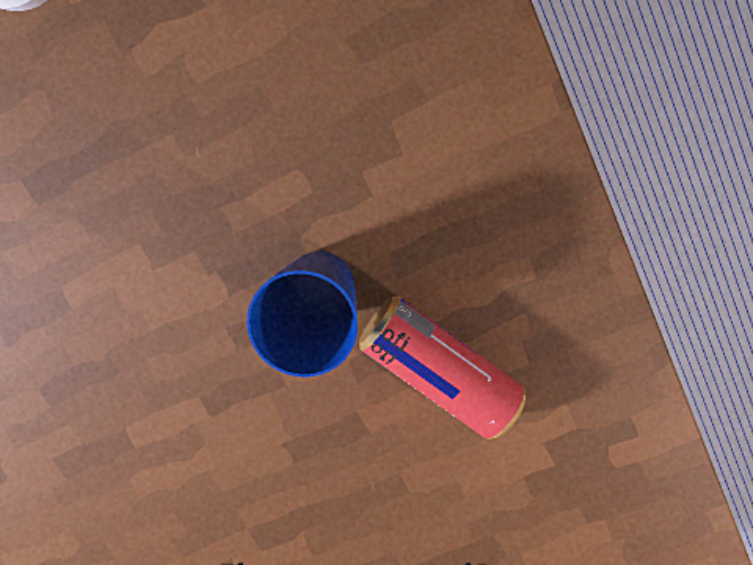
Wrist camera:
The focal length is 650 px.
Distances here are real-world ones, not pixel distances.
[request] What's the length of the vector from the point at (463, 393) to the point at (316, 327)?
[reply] 128 mm.
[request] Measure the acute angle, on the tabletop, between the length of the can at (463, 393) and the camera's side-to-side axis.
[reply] 37 deg.
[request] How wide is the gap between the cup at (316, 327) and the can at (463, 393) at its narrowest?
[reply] 18 mm.
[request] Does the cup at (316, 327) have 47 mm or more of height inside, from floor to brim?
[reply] Yep.
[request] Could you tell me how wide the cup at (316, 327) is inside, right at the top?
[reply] 72 mm.
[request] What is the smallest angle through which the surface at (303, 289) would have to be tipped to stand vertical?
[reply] 90 deg.
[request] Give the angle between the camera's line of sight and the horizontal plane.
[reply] 75 deg.
